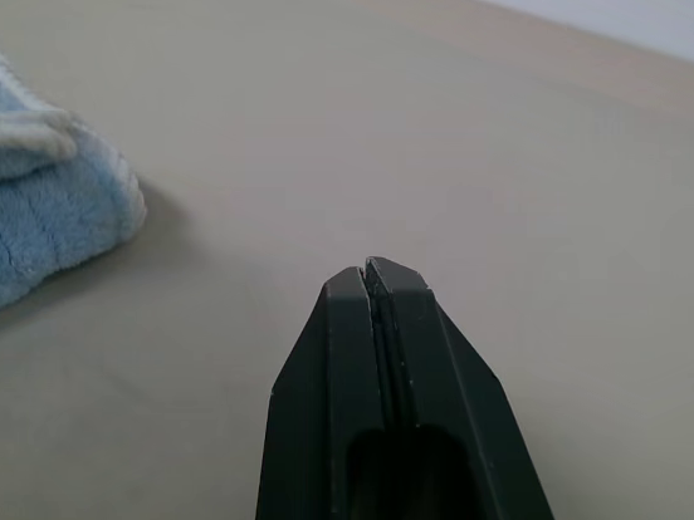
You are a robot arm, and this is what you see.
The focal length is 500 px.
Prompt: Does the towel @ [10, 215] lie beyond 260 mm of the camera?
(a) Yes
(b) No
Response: (b) No

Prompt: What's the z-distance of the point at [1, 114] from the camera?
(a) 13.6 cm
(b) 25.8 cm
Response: (a) 13.6 cm

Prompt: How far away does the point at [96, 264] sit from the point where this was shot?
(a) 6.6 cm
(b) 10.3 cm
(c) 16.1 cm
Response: (c) 16.1 cm

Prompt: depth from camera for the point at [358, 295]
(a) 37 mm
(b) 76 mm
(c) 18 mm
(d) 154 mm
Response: (b) 76 mm

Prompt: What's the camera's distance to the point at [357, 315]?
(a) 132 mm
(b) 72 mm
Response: (b) 72 mm

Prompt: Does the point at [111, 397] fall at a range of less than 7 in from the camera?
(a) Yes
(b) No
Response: (a) Yes

